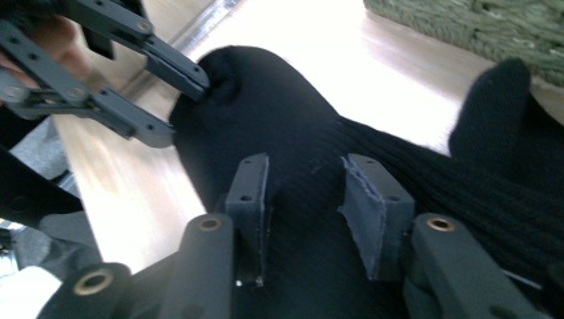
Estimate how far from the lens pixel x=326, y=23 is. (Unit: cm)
17.0 centimeters
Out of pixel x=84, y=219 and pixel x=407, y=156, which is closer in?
pixel x=407, y=156
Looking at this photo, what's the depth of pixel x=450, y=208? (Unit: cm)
8.7 centimeters
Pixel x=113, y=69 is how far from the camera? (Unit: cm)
23.0 centimeters
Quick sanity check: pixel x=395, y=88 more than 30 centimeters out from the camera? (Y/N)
N
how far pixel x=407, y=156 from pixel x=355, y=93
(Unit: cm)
5.6 centimeters
